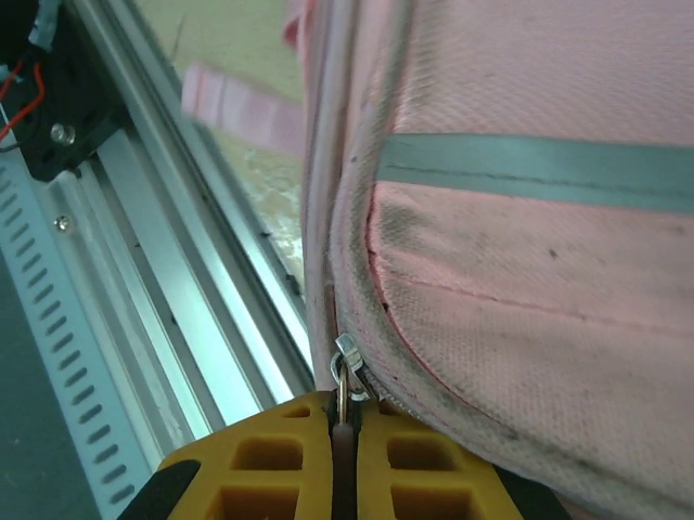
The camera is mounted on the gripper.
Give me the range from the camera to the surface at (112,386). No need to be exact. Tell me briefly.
223 mm from the camera.
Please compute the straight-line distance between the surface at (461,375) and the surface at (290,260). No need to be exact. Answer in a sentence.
It's about 135 mm.
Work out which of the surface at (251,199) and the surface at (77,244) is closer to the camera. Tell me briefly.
Should be the surface at (251,199).
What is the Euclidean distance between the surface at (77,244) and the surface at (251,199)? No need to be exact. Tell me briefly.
Roughly 113 mm in a straight line.
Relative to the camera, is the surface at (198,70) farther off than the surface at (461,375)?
Yes
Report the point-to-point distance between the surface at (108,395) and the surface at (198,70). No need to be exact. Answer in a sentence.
It comes to 177 mm.
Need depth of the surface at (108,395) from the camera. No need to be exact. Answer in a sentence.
It's roughly 223 mm from the lens.
